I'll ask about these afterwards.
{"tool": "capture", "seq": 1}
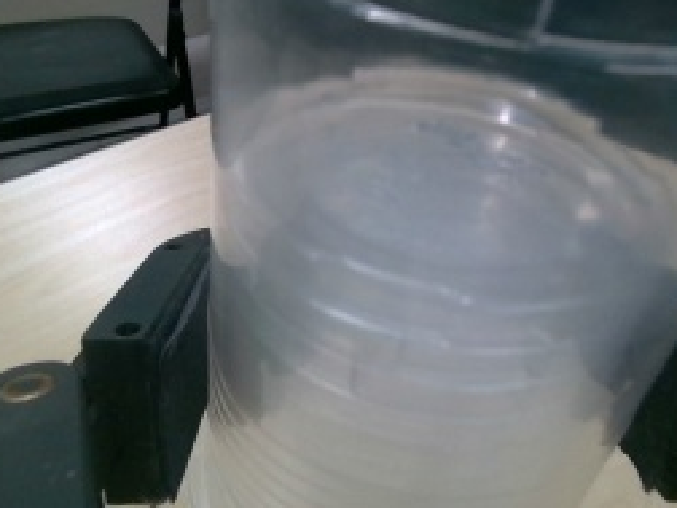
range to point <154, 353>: 6.9 cm
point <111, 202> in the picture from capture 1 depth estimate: 35.1 cm
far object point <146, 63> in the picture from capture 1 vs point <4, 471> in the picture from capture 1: Point <146, 63> in the picture from capture 1
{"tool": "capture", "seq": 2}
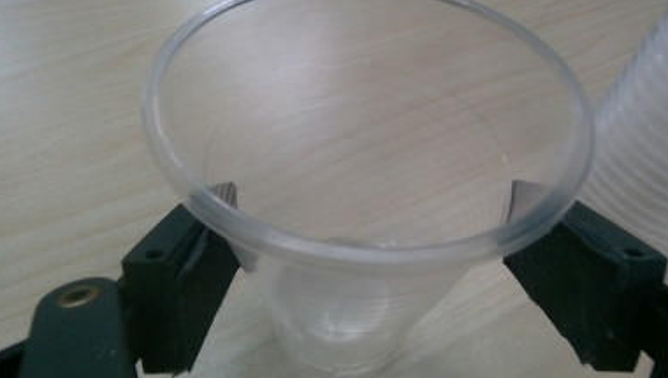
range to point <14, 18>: 23.5 cm
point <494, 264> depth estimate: 14.0 cm
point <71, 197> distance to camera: 15.5 cm
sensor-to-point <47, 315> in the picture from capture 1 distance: 28.1 cm
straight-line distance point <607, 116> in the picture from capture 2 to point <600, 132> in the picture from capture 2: 0.6 cm
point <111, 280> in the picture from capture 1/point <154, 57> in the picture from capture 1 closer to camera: Point <111, 280> in the picture from capture 1
